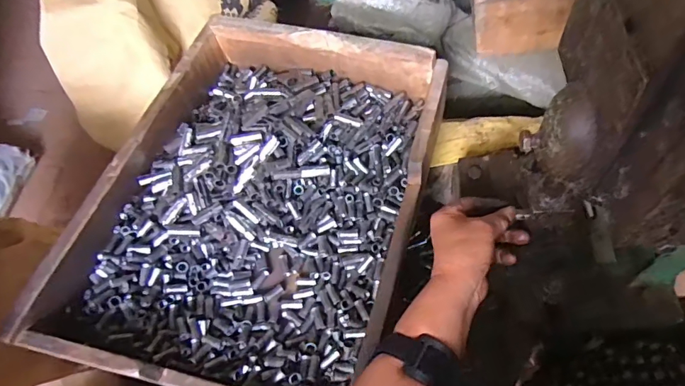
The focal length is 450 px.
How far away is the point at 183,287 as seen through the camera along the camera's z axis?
0.53 m

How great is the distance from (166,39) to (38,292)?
0.50m

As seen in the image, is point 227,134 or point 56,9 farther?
point 56,9

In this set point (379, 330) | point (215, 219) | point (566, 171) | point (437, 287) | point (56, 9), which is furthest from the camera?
point (56, 9)

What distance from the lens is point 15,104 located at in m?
1.23

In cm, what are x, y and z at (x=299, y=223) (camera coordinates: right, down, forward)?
(-5.0, 3.8, 57.0)

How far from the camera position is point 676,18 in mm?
211

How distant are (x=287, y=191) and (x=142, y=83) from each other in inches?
14.52

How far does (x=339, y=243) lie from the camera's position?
1.815ft

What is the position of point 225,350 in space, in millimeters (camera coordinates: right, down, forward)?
(-121, 167, 495)

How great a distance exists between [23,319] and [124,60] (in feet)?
1.49

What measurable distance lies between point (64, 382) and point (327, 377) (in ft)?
0.97

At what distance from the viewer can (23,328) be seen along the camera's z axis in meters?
0.47

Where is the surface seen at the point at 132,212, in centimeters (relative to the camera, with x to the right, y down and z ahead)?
(-24.4, 2.3, 56.0)

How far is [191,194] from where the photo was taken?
55.2 centimetres

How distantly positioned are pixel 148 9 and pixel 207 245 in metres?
0.48

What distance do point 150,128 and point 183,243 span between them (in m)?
0.15

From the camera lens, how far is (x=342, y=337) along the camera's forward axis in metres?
0.48

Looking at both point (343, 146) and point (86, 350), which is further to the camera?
point (343, 146)

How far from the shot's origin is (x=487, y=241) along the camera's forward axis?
1.342 ft

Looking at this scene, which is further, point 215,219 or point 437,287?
point 215,219

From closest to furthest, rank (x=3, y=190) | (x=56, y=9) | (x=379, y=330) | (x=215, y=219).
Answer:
(x=379, y=330), (x=215, y=219), (x=56, y=9), (x=3, y=190)

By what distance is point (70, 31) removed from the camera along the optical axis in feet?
2.51
